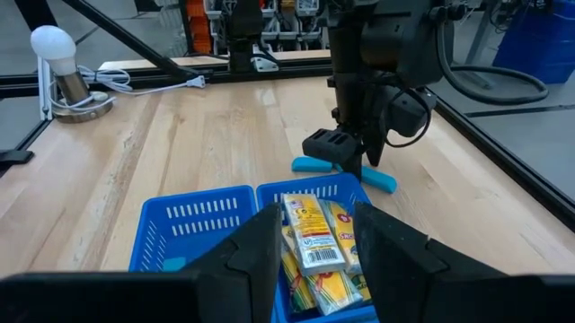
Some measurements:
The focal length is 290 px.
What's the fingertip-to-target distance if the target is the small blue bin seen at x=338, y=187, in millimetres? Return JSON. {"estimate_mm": 233}
